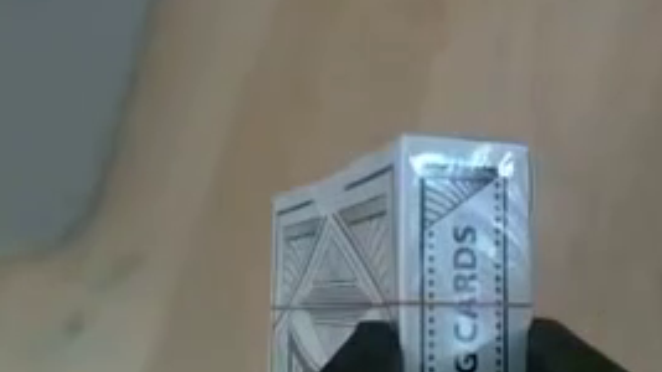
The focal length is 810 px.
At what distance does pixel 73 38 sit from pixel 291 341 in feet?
0.321

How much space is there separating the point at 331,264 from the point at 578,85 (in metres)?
0.111

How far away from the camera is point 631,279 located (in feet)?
0.619

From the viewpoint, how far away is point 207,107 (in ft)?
0.730

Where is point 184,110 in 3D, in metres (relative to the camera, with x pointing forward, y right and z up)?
(0.224, -0.040, 0.021)

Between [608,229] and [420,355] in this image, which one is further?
[608,229]

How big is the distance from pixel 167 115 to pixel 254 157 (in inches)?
1.12

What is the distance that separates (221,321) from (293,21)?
3.32 inches

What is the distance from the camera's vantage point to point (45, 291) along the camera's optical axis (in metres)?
0.216

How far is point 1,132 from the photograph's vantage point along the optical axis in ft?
0.554

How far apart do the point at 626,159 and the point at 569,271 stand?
0.032m

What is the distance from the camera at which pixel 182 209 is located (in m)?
0.215

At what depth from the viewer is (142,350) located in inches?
8.13

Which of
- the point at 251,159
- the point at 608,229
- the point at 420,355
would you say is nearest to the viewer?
the point at 420,355

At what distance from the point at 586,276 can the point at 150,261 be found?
0.111m

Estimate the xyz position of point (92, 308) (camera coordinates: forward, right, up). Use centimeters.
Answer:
(21.2, -6.2, -3.2)

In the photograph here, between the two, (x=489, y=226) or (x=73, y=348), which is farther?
(x=73, y=348)

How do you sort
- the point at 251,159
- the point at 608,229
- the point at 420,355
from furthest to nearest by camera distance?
the point at 251,159 > the point at 608,229 > the point at 420,355

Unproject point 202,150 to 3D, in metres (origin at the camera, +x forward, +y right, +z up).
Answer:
(0.219, -0.034, 0.010)

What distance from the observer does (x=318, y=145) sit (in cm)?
21.3

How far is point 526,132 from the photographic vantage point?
0.204 meters

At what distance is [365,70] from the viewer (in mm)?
217
